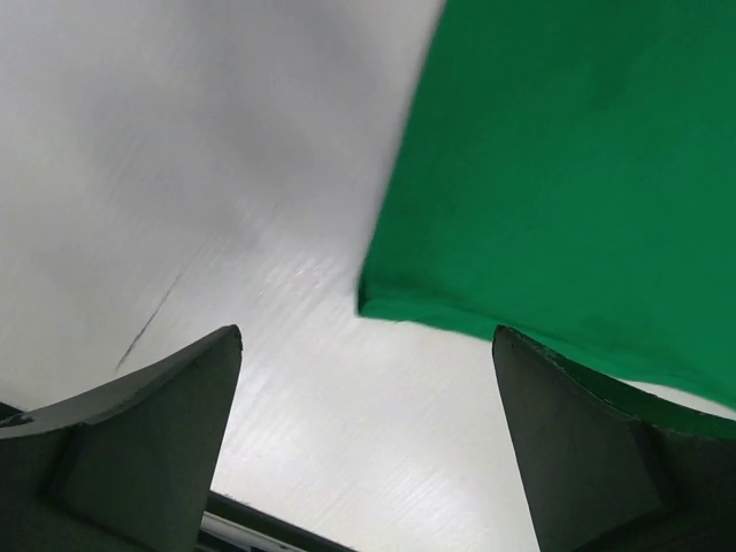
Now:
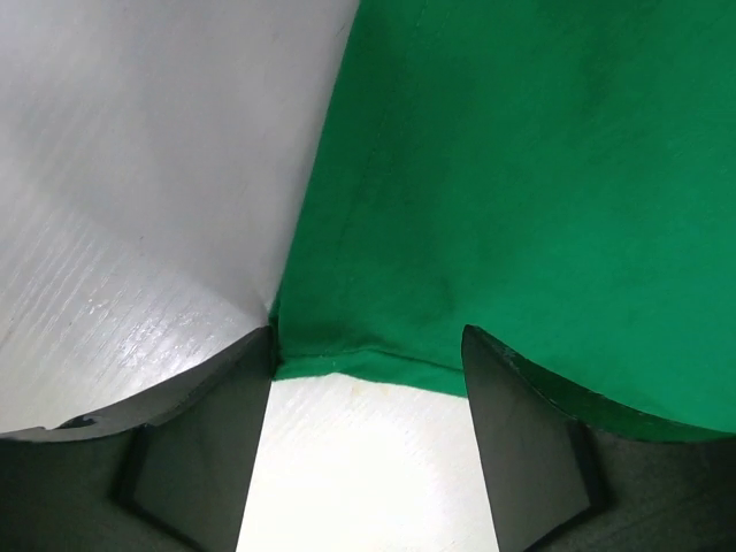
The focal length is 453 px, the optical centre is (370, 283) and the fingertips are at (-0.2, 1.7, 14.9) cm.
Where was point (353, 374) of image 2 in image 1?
[424, 322]
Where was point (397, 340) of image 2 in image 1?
[461, 295]
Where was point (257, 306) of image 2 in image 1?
[354, 260]
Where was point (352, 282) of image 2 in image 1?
[426, 240]
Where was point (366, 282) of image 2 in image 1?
[438, 242]
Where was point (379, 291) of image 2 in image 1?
[448, 250]
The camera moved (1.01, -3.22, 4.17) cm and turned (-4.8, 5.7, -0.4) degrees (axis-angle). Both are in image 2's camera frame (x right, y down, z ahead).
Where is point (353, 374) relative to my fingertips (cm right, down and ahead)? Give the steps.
Match in image 1: (424, 322)
Lens distortion: small
Corrected for the turn = (424, 322) rotated by (4.8, -5.7, 0.4) degrees = (378, 284)
Parallax in y = 284 - 374 = -90 px
Pixels from centre = 284 - 283 = 1 px
Depth = (focal length × move down - pixels from centre × move ahead) / parallax = (453 × (-3.22) - 1 × 4.17) / (-90) = (-1458.66 - 4.17) / (-90) = -1462.83 / (-90) = 16.3 cm
Right of the camera = (x - centre x) × depth / focal length = (353 - 370) × 16.3 / 453 = -0.6 cm
Down from the camera = (y - centre y) × depth / focal length = (374 - 283) × 16.3 / 453 = 3.3 cm
Offset = (right, down, depth) - fingertips = (-0.6, 3.3, 16.3) - (-0.2, 1.7, 14.9) = (-0.4, 1.6, 1.4) cm
Would closing now pinch that exact spot? no
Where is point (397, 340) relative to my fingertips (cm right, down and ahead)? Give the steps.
Match in image 1: (461, 295)
Lens distortion: small
Corrected for the turn = (461, 295) rotated by (4.8, -5.7, 0.4) degrees = (415, 258)
Parallax in y = 258 - 340 = -82 px
Pixels from centre = 258 - 283 = -25 px
Depth = (focal length × move down - pixels from centre × move ahead) / parallax = (453 × (-3.22) - (-25) × 4.17) / (-82) = (-1458.66 - (-104.25)) / (-82) = -1354.41 / (-82) = 16.5 cm
Right of the camera = (x - centre x) × depth / focal length = (397 - 370) × 16.5 / 453 = 1.0 cm
Down from the camera = (y - centre y) × depth / focal length = (340 - 283) × 16.5 / 453 = 2.1 cm
Offset = (right, down, depth) - fingertips = (1.0, 2.1, 16.5) - (-0.2, 1.7, 14.9) = (1.2, 0.4, 1.6) cm
Would closing now pinch that exact spot? maybe
